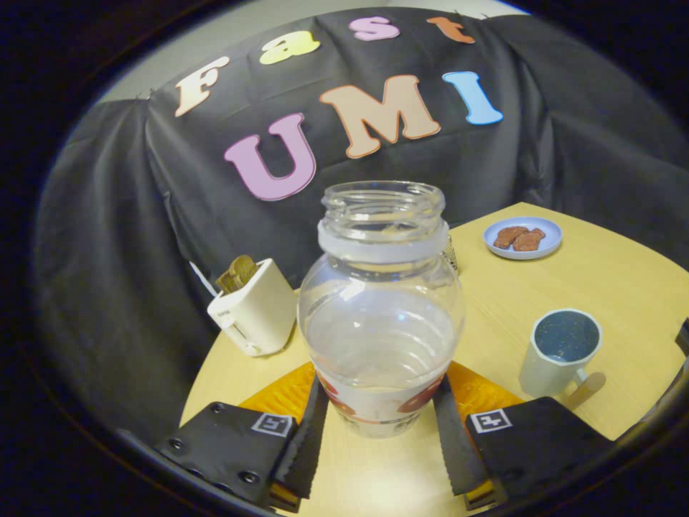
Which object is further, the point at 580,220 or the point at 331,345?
the point at 580,220

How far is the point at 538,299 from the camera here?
277mm

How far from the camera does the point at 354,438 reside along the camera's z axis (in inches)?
7.77

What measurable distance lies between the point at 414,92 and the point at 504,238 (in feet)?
2.030

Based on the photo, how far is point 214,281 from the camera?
820 millimetres

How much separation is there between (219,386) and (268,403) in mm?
463

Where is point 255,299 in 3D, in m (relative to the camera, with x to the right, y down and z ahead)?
(-0.169, 0.085, 0.412)

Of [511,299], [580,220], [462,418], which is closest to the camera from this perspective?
[462,418]

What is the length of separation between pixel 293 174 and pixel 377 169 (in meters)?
0.265

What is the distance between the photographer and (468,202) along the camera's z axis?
2.367 ft

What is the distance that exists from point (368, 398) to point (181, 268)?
89.5 cm

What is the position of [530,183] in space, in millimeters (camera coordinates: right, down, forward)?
(699, -353, 658)

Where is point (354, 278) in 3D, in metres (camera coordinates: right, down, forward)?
(0.003, 0.007, 0.076)

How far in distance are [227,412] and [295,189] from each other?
0.739 m

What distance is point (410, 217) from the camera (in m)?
0.066

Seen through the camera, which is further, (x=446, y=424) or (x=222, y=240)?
(x=222, y=240)

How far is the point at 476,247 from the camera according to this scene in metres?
0.531

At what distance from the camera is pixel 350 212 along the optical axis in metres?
0.070

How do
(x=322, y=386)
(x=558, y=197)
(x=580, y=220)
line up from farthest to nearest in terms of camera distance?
(x=558, y=197) → (x=580, y=220) → (x=322, y=386)

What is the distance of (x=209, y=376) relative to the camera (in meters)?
0.438

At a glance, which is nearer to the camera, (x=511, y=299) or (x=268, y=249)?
(x=511, y=299)

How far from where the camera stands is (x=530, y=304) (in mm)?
277

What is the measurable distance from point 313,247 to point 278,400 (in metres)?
0.723
